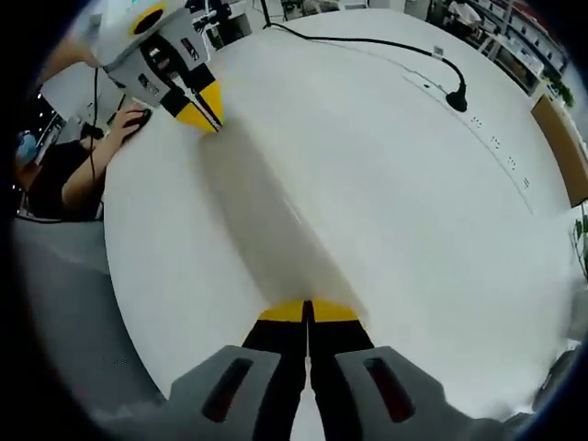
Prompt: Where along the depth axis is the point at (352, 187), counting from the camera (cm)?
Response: 17.4

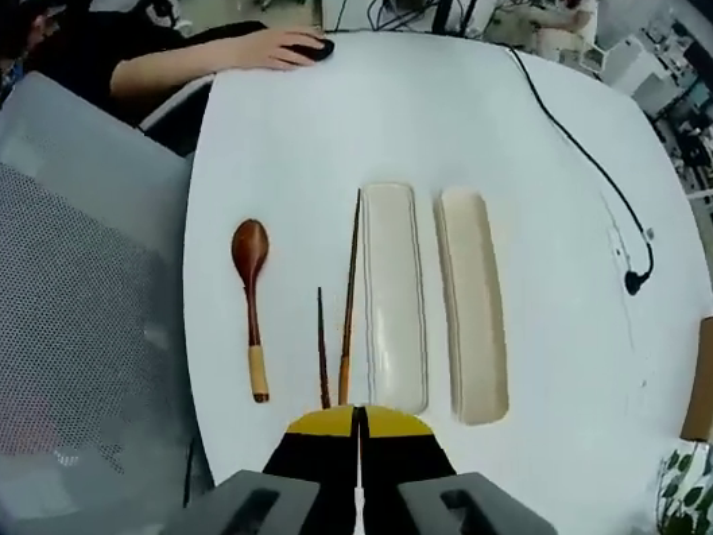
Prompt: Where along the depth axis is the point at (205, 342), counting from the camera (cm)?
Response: 25.4

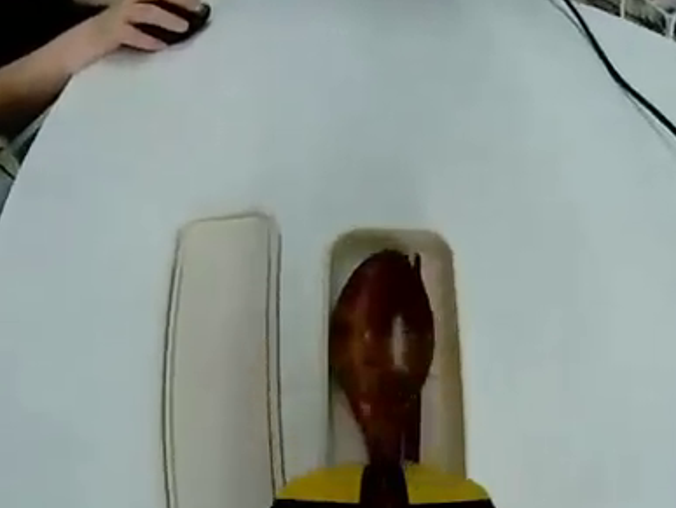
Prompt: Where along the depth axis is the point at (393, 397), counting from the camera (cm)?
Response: 11.8

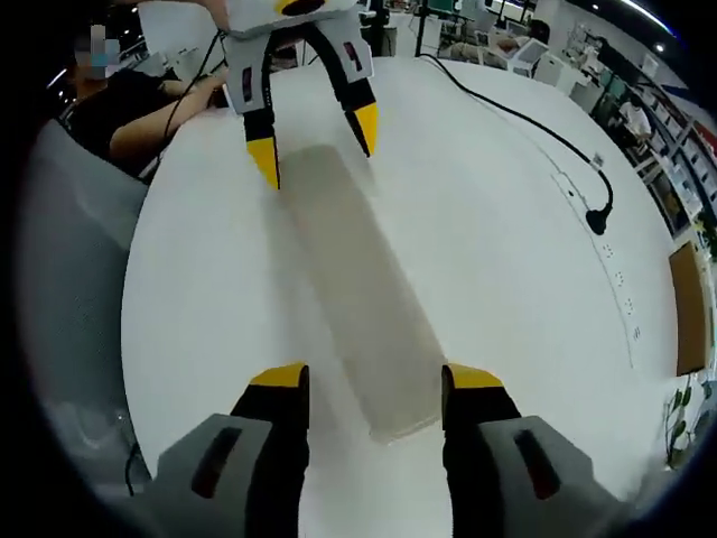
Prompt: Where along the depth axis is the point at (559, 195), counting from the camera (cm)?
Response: 22.8

